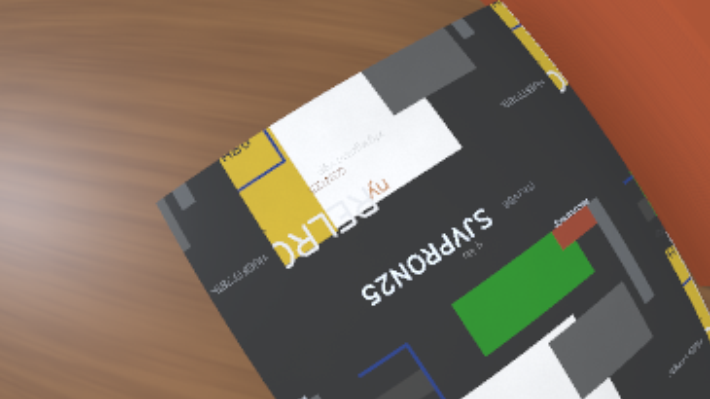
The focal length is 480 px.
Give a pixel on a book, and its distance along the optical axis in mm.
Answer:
[475,310], 153 mm

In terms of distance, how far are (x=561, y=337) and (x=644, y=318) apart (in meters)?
0.038

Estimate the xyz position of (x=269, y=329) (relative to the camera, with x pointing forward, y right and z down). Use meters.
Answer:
(0.151, -0.028, 0.043)

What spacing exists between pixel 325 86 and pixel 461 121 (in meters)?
0.063

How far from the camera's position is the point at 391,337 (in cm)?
15.1

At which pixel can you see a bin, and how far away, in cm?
[679,82], 13.6 cm

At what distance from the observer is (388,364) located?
149mm

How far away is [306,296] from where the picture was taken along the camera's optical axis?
154 mm

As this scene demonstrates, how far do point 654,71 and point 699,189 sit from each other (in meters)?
0.051

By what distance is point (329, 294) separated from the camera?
15.4 centimetres

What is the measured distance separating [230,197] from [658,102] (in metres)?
0.160

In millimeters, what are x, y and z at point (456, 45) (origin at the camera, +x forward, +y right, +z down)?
(175, 39, -60)

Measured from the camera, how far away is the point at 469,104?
6.69 inches

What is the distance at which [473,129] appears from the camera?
6.60 inches

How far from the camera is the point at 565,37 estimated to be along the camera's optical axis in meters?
0.177

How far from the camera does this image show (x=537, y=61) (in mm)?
175
